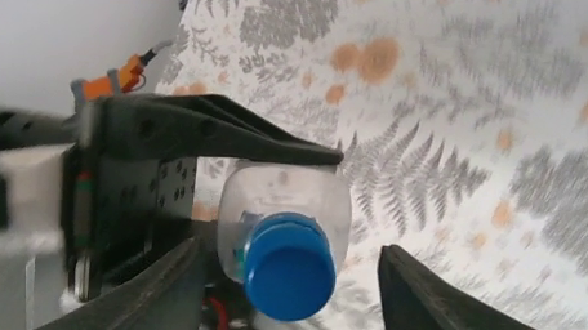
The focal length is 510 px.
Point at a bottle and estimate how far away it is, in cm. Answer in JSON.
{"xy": [285, 215], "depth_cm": 18.2}
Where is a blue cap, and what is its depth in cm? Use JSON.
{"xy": [288, 259], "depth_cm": 16.4}
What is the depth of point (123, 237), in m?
0.222
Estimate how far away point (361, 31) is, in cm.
51.1
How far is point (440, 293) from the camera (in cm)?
10.2
